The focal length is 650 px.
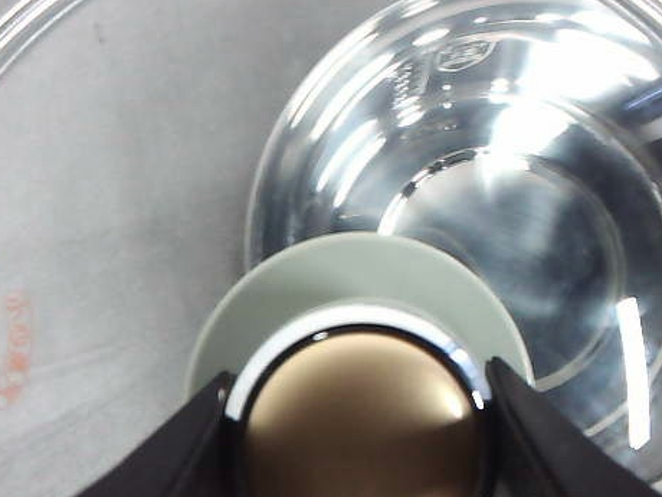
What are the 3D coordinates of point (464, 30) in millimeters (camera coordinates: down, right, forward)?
(-99, 60, 291)

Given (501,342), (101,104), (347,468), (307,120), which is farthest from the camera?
(101,104)

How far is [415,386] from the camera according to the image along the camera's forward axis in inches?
3.35

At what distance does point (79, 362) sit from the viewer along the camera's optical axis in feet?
1.337

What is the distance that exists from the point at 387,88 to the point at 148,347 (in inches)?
8.52

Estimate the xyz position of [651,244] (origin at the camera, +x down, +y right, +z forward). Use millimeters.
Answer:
(-2, 172, 342)

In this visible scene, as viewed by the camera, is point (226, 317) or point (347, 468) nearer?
point (347, 468)

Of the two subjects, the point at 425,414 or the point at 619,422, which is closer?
the point at 425,414

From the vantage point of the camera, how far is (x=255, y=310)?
0.351ft

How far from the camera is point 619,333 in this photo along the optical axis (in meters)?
0.342

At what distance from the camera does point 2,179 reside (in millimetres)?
428

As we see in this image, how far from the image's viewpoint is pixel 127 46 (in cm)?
43.6

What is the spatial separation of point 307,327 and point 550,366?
11.40 inches

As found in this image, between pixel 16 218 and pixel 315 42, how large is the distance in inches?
8.64

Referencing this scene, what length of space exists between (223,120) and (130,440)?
203 mm

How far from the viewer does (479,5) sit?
279mm

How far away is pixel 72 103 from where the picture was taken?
43.3cm

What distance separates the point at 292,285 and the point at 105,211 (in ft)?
1.124

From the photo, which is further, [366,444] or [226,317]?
[226,317]

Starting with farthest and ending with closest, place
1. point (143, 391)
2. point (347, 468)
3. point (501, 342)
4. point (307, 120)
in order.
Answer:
1. point (143, 391)
2. point (307, 120)
3. point (501, 342)
4. point (347, 468)

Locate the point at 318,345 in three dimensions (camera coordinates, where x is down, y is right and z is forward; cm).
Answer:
(1.3, -0.2, 8.7)

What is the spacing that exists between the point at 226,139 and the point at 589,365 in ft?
0.838

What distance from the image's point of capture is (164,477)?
0.240 feet
